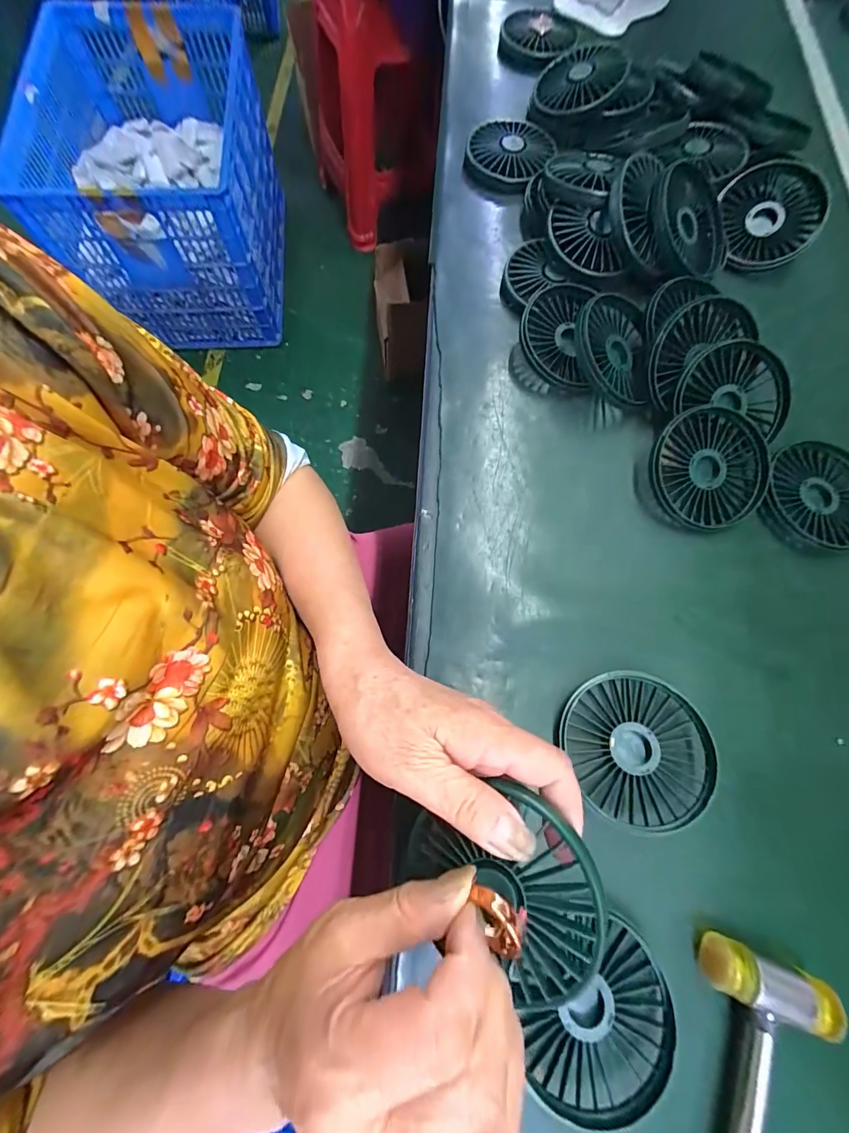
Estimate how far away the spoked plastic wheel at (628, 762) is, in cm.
25.1
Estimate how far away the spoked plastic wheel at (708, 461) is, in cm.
29.9
